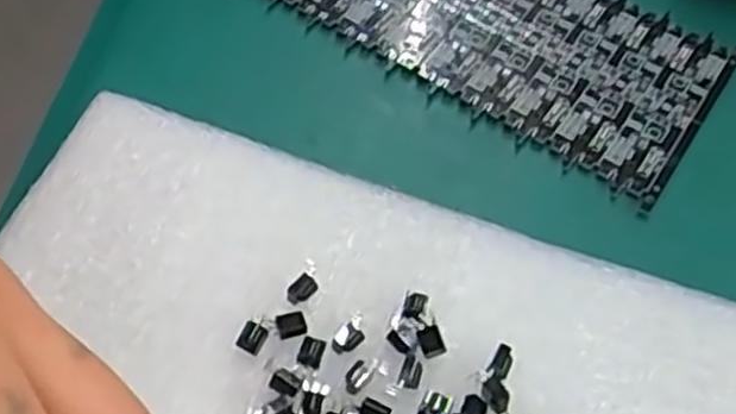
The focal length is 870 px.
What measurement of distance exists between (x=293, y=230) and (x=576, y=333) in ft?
0.253

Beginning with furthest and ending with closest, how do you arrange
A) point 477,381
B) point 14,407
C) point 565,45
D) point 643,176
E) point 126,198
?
point 565,45 → point 643,176 → point 126,198 → point 477,381 → point 14,407

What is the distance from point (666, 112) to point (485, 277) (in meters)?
0.092

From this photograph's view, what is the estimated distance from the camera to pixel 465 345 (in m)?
0.218

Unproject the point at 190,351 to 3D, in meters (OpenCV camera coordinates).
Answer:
(-0.044, 0.036, 0.212)

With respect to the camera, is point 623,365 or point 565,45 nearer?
point 623,365

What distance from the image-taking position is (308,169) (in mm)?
245

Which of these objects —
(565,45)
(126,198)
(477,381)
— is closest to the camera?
(477,381)

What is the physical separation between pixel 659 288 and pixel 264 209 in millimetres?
106

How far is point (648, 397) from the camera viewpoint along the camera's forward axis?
0.217 meters

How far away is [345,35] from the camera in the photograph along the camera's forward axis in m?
0.286

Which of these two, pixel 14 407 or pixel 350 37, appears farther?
pixel 350 37

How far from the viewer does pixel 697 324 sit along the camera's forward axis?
9.06 inches

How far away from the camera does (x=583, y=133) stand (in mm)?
274

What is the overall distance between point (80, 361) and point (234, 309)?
6.7cm

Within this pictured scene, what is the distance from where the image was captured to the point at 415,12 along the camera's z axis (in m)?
0.293

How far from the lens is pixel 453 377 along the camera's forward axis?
0.691 feet

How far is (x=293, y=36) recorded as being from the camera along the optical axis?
289 millimetres

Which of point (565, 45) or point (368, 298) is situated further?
point (565, 45)

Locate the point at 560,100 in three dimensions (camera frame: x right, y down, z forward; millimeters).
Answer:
(60, -33, 280)

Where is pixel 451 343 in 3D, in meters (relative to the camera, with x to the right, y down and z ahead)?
(0.020, 0.033, 0.217)

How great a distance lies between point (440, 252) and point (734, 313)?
0.251ft

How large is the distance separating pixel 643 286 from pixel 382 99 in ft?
0.317
